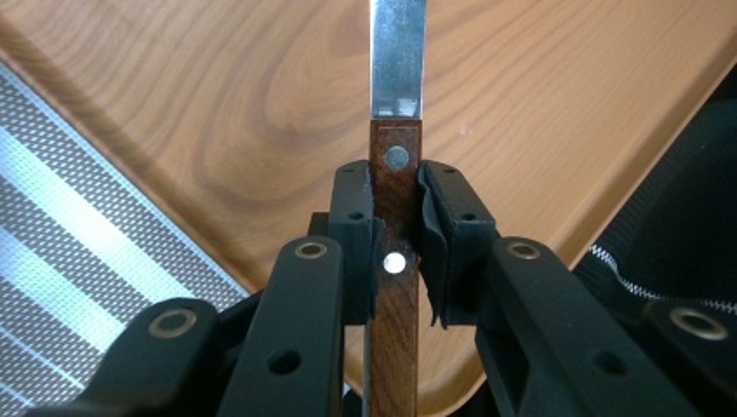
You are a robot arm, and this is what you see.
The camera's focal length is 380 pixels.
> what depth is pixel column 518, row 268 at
Roughly 7 cm.
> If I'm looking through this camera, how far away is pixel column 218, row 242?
Roughly 14 cm.
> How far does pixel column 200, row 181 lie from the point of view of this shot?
Roughly 14 cm.
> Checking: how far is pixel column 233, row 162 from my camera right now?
Roughly 14 cm.
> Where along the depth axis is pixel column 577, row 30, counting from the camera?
Roughly 20 cm.
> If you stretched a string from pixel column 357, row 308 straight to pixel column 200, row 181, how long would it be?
Roughly 9 cm.
